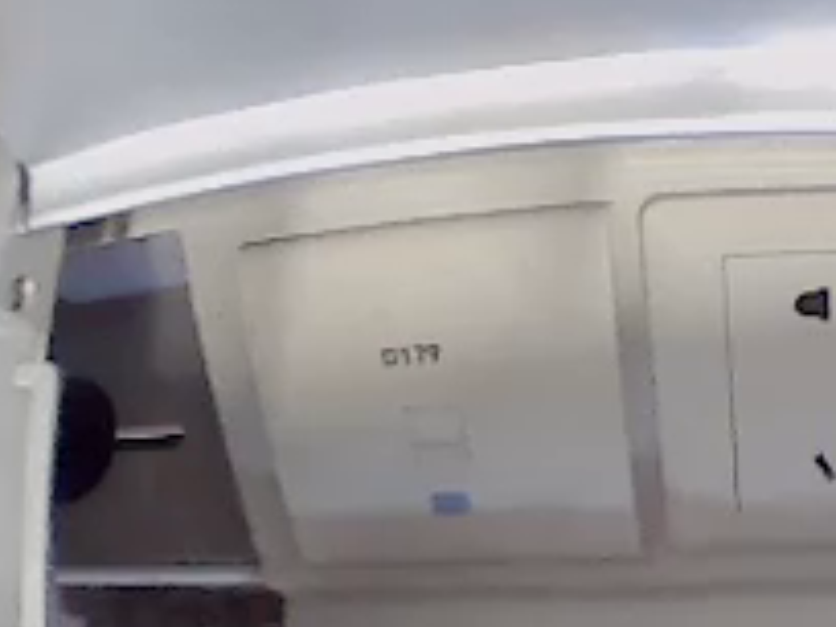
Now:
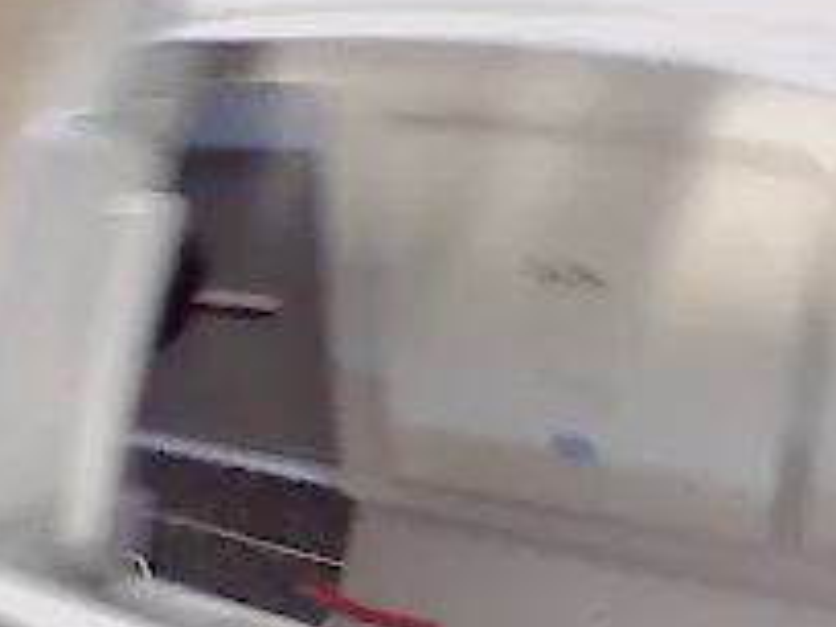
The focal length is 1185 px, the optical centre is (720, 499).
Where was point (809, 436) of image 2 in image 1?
[655, 444]
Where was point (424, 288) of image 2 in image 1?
[292, 391]
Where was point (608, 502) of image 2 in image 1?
[496, 545]
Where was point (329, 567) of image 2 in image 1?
out of view
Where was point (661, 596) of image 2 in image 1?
[565, 620]
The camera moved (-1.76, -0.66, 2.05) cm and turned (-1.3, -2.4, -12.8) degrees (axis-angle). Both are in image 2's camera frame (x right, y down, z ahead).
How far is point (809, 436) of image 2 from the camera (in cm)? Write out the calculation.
Same point in image 1: (655, 444)
Lens distortion: small
Corrected for the turn = (655, 444) rotated by (1.3, 2.4, 12.8) degrees = (721, 410)
Shift in x = 721 - 809 = -88 px
Pixels from centre = 721 - 720 = 1 px
Depth = (focal length · move right - pixels from centre · move ahead) / shift = (1185 · (-1.76) - 1 · 2.05) / (-88) = (-2085.6 - 2.05) / (-88) = -2087.65 / (-88) = 23.7 cm
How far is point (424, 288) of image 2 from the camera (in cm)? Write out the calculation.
Same point in image 1: (292, 391)
Lens distortion: too large to triangulate
Estimated depth ≈ 23.4 cm
